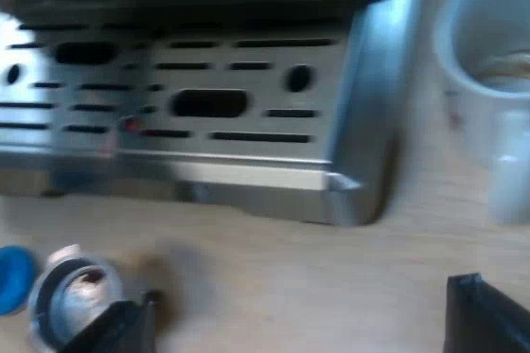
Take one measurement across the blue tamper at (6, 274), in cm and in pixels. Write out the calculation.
True size ≈ 5.1 cm
Endpoints: (6, 246), (6, 314)
Apparent size = 314 - 246 = 68 px
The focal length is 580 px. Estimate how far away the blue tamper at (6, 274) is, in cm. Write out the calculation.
Distance = focal length * true size / apparent size = 580 * 5.1 / 68 = 43.5 cm
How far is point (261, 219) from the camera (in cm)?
38.8
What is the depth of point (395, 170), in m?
0.370
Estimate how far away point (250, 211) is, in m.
0.369
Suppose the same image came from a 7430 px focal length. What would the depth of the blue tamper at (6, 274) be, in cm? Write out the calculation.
Distance = focal length * true size / apparent size = 7430 * 5.1 / 68 = 557.2 cm
